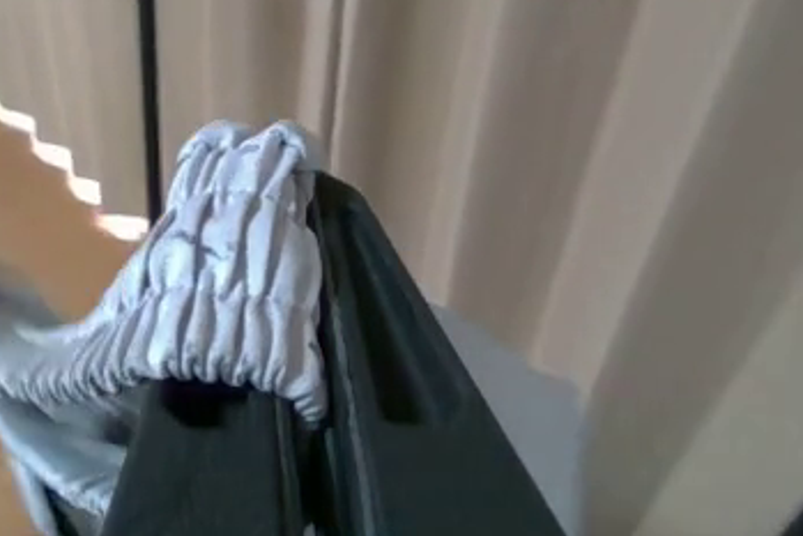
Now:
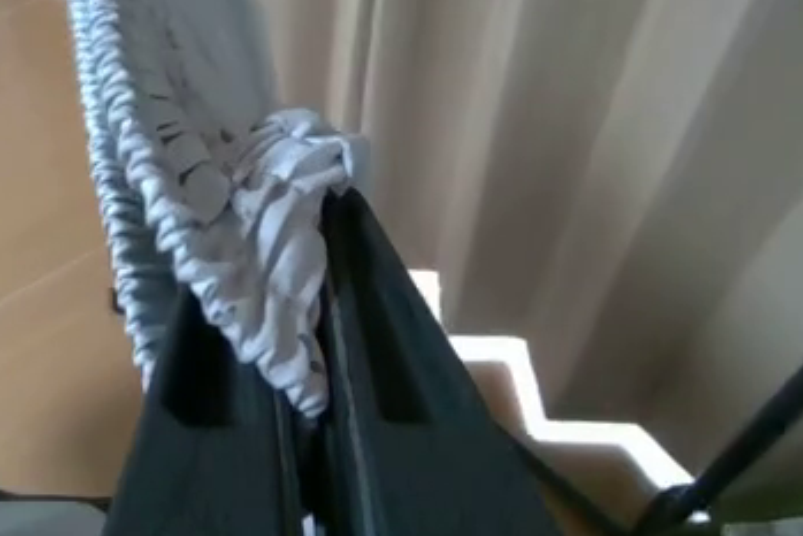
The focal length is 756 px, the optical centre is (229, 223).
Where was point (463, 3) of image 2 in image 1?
[415, 158]
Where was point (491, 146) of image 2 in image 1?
[447, 294]
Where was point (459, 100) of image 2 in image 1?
[413, 249]
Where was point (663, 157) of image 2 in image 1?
[616, 310]
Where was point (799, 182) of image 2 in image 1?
[749, 340]
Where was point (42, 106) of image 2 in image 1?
out of view
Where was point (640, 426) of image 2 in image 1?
out of view
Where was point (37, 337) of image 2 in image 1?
out of view
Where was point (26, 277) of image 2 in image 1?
out of view
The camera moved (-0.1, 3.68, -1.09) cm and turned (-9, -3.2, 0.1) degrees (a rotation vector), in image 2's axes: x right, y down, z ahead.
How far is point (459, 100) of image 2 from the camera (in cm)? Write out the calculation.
Same point in image 1: (413, 249)
Lens distortion: small
Corrected for the turn = (413, 249) rotated by (9, 3.2, -0.1) degrees = (460, 129)
Parallax in y = 129 - 100 = 29 px
Pixels from centre = 129 - 223 = -94 px
Depth = (focal length * move down - pixels from centre * move ahead) / parallax = (756 * 3.68 - (-94) * (-1.09)) / 29 = (2782.08 - 102.46) / 29 = 2679.62 / 29 = 92.4 cm
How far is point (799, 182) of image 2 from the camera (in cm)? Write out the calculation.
Same point in image 1: (749, 340)
Lens distortion: small
Corrected for the turn = (749, 340) rotated by (9, 3.2, -0.1) degrees = (807, 222)
Parallax in y = 222 - 182 = 40 px
Pixels from centre = 222 - 223 = -1 px
Depth = (focal length * move down - pixels from centre * move ahead) / parallax = (756 * 3.68 - (-1) * (-1.09)) / 40 = (2782.08 - 1.09) / 40 = 2780.99 / 40 = 69.5 cm
